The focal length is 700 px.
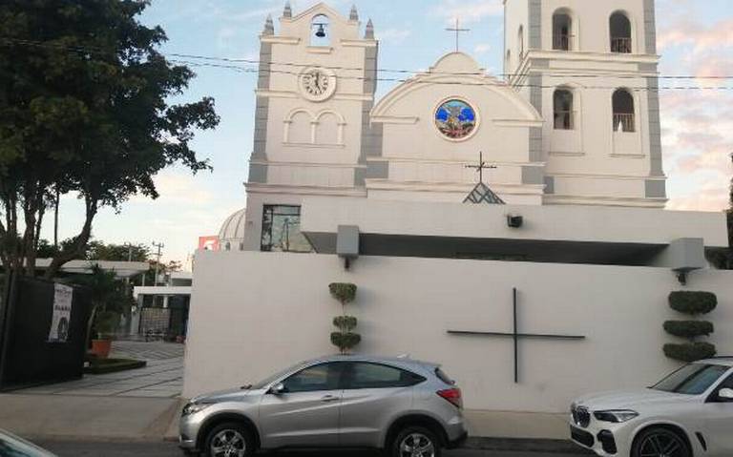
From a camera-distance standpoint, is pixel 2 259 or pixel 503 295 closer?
pixel 503 295

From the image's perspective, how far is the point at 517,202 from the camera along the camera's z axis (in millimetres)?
26609

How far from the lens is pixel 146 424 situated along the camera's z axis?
12312 mm

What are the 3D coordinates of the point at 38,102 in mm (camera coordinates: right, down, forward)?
(-7604, -2922, 16328)

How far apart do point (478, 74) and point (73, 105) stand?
15.9 m

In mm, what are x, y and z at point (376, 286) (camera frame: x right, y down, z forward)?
(216, 1253, 15148)

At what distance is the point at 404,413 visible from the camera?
29.5ft

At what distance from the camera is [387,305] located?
15109 mm

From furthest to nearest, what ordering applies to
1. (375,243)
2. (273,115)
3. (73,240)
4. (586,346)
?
(273,115), (73,240), (375,243), (586,346)

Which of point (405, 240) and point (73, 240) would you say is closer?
point (405, 240)

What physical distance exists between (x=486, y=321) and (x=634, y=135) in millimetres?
18748

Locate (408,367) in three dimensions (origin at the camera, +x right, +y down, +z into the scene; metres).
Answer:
(0.56, 1.86, 9.42)

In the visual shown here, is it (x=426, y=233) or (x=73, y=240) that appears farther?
(x=73, y=240)

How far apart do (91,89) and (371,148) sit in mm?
11763

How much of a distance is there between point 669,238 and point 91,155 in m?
14.5

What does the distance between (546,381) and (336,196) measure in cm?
1536

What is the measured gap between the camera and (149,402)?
14750mm

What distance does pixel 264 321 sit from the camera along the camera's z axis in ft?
49.3

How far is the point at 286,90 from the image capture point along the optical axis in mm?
29781

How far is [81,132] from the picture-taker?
17.4 m

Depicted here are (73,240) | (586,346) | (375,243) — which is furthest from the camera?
(73,240)

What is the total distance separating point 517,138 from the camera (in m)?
27.1

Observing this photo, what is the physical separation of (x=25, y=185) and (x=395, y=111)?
13.3 metres
